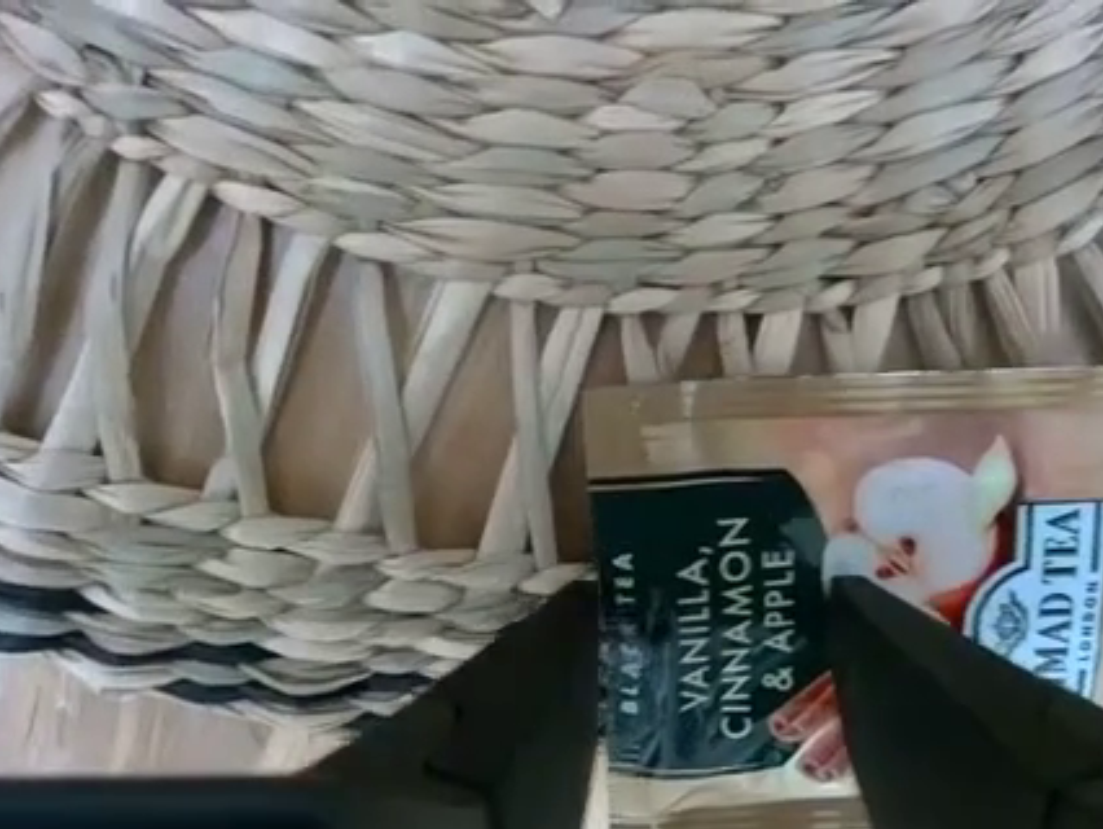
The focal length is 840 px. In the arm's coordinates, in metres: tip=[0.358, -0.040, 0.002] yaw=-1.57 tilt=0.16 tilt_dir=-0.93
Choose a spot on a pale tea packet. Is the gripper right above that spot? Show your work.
Pale tea packet: at (969, 488)
Spot straight below the gripper: (722, 621)
Offset right in the image ≈ 0.031 m
Offset up in the image ≈ 0.018 m
Image right, in the arm's axes = (cos(yaw), sin(yaw)) = (cos(-1.57), sin(-1.57)) = (0.001, -1.000)
Image up, in the arm's axes = (-sin(yaw), cos(yaw)) = (1.000, 0.001)
Move = offset right × image right + offset up × image up = 0.031 × (0.001, -1.000) + 0.018 × (1.000, 0.001) = (0.018, -0.031) m
Target = tip + move = (0.358, -0.040) + (0.018, -0.031) = (0.376, -0.071) m
Distance to move = √(0.018² + (-0.031)²) = 0.036 m
Lined up (within 0.02 m)? 0.036 ≥ 0.02, so no
